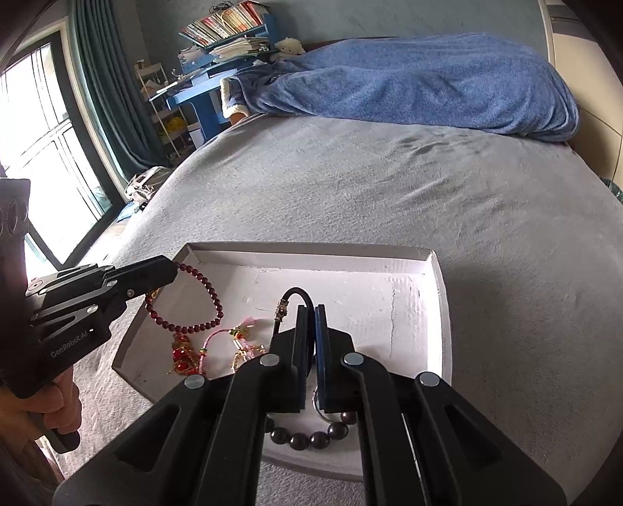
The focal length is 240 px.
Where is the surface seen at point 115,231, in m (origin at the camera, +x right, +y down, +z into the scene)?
(-1.416, -0.177, 1.335)

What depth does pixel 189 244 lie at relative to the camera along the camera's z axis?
285mm

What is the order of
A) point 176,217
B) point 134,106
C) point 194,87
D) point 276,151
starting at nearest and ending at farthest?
point 176,217, point 276,151, point 194,87, point 134,106

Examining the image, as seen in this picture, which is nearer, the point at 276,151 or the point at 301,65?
the point at 276,151

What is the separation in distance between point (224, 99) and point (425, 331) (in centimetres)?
101.4

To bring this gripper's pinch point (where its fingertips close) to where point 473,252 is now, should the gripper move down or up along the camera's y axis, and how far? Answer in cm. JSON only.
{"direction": "up", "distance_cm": 4.0}

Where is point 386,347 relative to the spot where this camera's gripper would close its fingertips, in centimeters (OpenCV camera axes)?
(6.3, 4.0, 5.1)

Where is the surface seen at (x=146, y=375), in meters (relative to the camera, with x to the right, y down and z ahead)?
(-0.176, 0.131, 0.193)

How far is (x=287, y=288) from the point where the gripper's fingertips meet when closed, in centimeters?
12.0

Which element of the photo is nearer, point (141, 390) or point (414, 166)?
point (141, 390)

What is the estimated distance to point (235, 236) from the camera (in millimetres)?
338

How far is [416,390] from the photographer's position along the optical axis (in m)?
0.06

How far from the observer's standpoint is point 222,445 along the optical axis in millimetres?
41

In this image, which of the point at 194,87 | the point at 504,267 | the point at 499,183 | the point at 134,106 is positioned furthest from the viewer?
the point at 134,106

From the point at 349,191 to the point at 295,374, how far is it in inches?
12.90

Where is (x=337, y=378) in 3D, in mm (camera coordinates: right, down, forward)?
(10, 42, 73)

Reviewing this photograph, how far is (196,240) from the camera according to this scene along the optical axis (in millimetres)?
352

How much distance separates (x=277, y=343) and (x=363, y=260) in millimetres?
155

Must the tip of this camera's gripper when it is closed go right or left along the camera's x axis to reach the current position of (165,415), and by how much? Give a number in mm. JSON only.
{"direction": "left", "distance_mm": 43}

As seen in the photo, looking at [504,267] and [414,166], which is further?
[414,166]

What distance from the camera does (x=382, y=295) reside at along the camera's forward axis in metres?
0.22

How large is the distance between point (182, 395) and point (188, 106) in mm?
2227

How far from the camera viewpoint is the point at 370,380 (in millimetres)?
67

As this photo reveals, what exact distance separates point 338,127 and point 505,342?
0.68 metres

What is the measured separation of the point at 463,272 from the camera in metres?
0.22

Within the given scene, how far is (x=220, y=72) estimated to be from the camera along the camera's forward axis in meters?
1.00

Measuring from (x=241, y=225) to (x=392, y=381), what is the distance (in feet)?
1.08
